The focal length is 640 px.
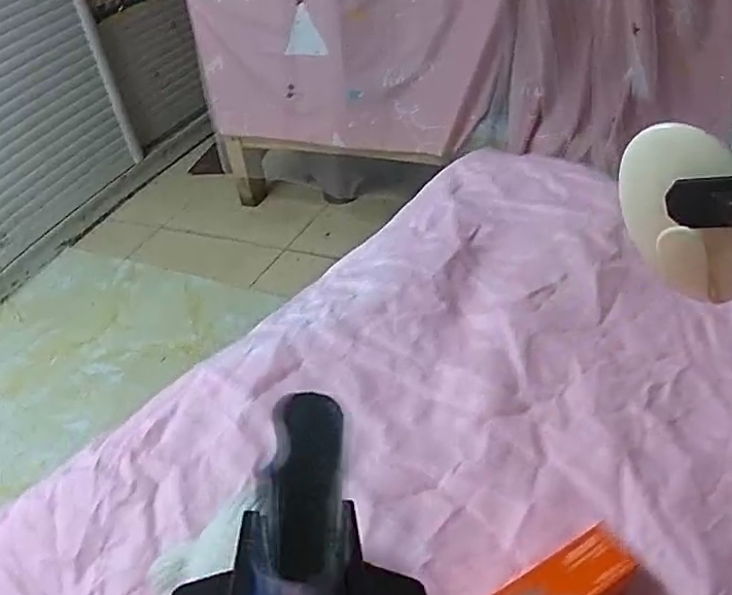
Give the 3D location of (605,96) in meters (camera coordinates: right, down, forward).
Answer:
(0.569, -0.481, 1.367)

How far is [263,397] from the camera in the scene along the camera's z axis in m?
0.307

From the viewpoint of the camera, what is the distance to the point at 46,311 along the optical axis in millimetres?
1740

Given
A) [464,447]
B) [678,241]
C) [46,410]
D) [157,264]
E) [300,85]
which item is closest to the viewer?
[678,241]

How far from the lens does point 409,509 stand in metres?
0.254

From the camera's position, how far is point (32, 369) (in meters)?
1.546

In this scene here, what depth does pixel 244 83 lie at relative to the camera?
1.709m

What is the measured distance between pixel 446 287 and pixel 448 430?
0.328ft

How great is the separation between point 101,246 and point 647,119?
5.512 ft

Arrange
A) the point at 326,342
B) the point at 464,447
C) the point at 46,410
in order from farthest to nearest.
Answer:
the point at 46,410
the point at 326,342
the point at 464,447

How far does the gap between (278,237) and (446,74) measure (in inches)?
27.48

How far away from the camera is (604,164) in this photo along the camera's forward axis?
137.3 centimetres

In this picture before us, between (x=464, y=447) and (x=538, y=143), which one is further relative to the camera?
(x=538, y=143)

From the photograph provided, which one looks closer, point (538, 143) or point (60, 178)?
point (538, 143)

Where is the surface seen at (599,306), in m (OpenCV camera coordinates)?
(0.129, 0.002, 0.333)

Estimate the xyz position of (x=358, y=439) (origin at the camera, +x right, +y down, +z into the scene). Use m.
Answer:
(-0.003, 0.065, 0.286)

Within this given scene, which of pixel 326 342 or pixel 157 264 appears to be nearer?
pixel 326 342

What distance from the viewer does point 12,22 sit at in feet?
5.368

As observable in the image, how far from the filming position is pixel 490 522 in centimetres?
24.5

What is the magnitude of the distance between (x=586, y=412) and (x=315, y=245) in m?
1.543

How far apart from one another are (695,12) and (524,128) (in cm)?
52.0

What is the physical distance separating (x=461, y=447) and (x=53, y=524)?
194 mm

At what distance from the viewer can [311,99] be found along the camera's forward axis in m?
1.651
